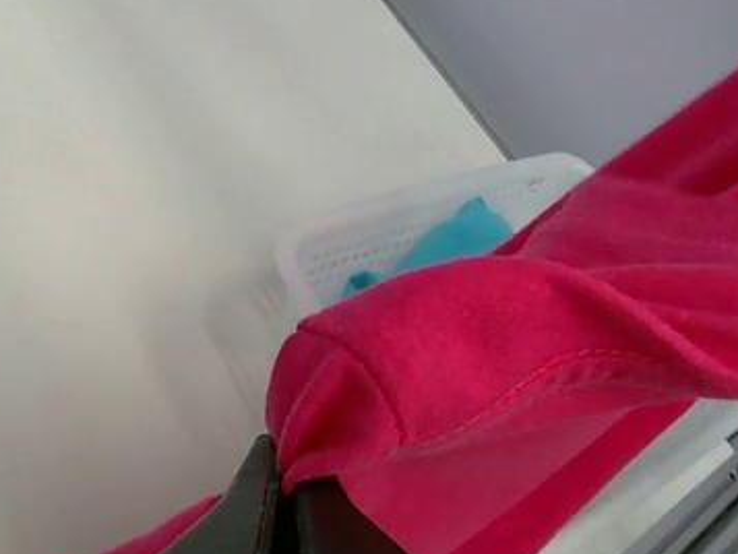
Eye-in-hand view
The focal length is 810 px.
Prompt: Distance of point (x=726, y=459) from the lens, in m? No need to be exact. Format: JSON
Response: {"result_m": 0.78}

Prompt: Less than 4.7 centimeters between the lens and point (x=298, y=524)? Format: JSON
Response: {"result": false}

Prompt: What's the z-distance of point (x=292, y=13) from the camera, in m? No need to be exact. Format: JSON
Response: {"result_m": 0.83}

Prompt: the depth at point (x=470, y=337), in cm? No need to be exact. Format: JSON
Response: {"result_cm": 14}

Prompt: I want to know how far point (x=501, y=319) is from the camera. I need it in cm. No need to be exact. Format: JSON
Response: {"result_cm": 14}

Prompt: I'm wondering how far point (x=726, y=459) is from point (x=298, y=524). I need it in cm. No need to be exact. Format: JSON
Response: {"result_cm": 78}

